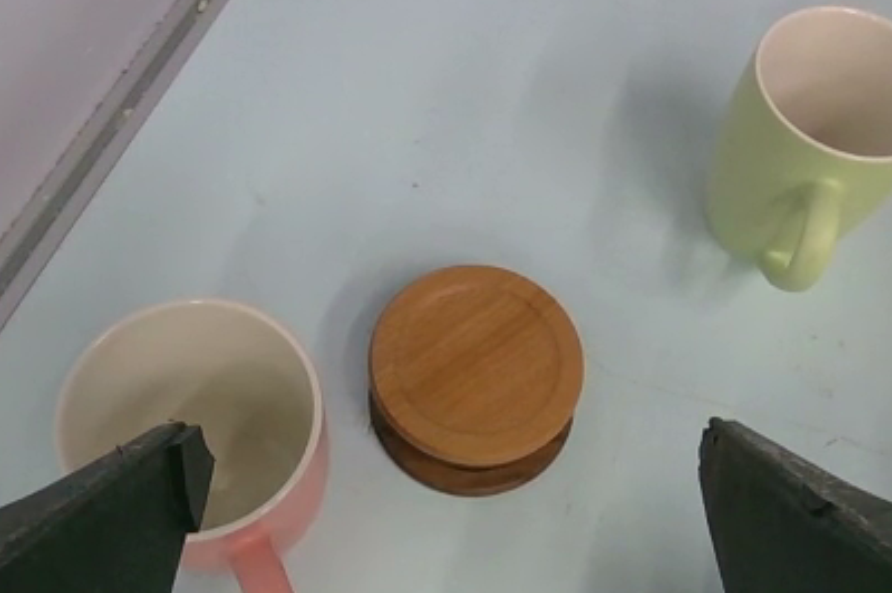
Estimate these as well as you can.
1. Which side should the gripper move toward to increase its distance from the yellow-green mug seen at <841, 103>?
Left.
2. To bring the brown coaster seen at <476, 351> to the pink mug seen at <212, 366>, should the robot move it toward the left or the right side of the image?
Left.
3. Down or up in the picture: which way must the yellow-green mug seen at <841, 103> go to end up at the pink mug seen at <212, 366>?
Down.
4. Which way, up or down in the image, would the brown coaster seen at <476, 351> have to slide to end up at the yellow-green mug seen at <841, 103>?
Up.
